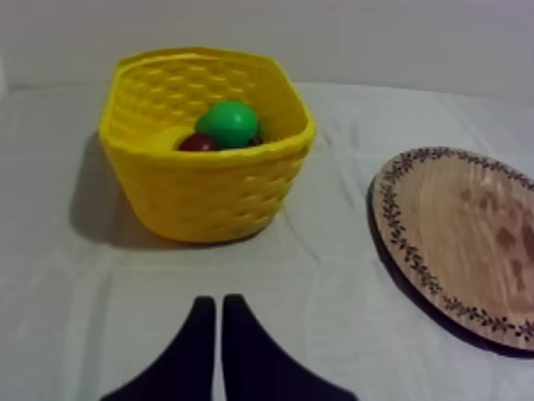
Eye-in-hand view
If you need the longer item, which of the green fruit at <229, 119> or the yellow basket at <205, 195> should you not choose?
the green fruit
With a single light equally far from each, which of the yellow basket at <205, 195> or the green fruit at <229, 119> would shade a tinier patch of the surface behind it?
the green fruit
